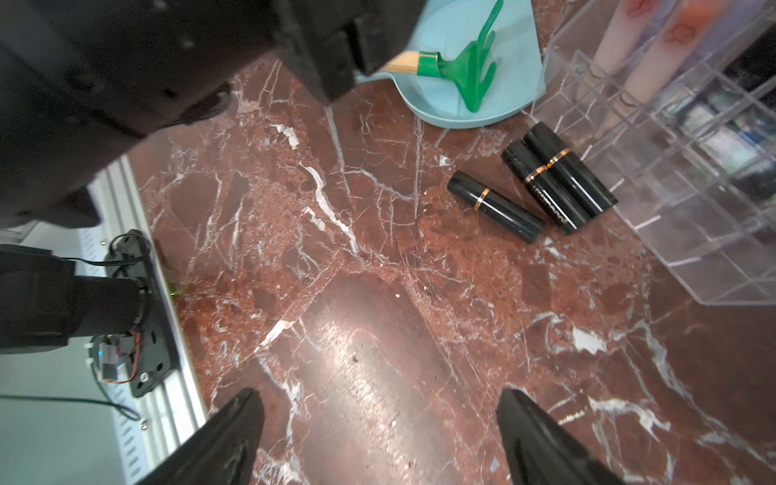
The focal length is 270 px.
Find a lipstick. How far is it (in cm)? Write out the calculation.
Pixel: (489, 203)
Edges: (450, 179), (538, 234)
Apparent span = √((538 − 450)² + (234 − 179)²) = 104 px
Real span ≈ 7.8 cm
Distance from the camera = focal length × real span ÷ apparent span = 270 × 7.8 ÷ 104 = 20.2 cm
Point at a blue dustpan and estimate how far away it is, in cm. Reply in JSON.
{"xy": [451, 21], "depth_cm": 27.5}
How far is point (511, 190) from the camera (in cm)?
23.0
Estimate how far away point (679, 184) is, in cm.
19.2
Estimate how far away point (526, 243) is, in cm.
21.8
